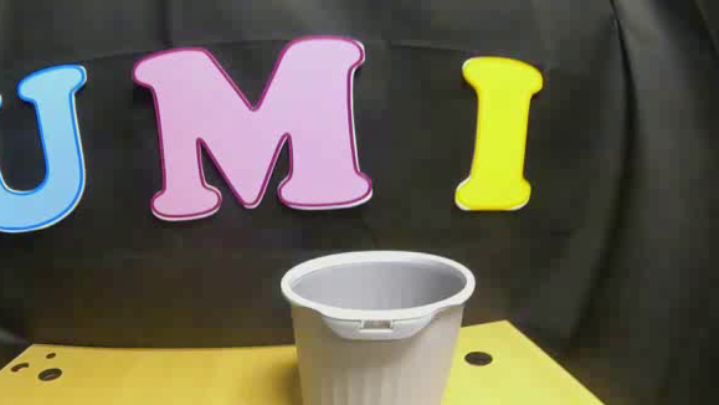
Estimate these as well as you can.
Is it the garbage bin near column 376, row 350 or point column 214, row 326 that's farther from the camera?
point column 214, row 326

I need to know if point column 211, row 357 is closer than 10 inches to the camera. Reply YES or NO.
NO

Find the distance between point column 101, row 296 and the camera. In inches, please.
around 23.0 inches

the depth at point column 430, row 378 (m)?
around 0.394 metres

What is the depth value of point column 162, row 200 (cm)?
around 57.5 centimetres

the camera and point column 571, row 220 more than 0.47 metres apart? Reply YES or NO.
YES

